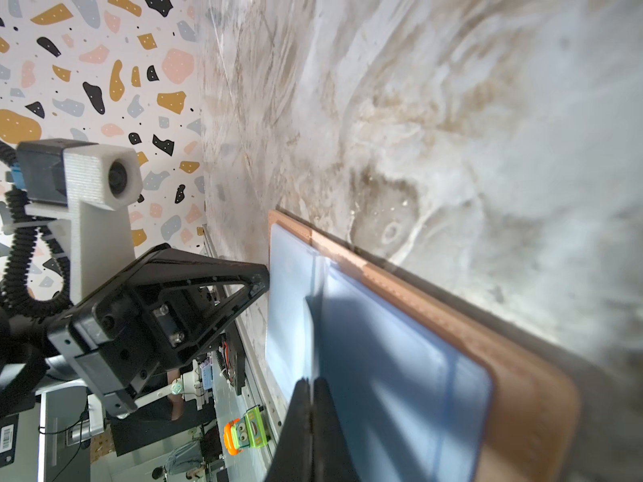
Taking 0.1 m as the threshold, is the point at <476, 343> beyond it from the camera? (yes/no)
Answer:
No.
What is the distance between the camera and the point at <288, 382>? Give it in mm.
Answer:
153 mm.
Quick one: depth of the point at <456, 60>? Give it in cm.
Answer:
6.3 cm.
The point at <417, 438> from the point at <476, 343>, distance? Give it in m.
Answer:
0.032 m.
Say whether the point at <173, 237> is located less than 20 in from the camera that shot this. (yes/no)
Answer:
No.
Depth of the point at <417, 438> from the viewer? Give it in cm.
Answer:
7.4 cm.
